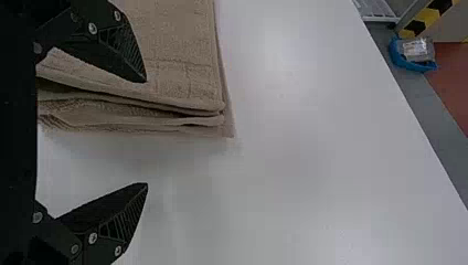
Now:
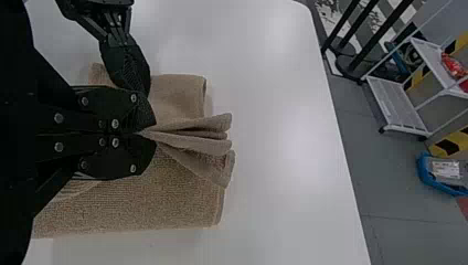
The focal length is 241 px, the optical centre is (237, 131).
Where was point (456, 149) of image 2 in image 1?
[423, 28]
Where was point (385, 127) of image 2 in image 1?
hidden
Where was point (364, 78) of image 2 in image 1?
out of view
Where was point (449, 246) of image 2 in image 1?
[421, 113]
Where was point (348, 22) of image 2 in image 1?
out of view
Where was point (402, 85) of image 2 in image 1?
out of view
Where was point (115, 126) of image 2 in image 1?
moved
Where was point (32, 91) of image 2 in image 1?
on the gripper
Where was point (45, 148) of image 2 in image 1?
on the gripper
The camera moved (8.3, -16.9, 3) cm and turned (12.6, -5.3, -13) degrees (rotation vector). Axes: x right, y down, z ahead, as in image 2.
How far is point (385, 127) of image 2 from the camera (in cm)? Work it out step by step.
In image 1: hidden, so can't triangulate
Depth ~ 176.9 cm
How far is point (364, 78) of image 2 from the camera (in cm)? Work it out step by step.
In image 1: out of view, so can't triangulate
Depth ~ 205.0 cm
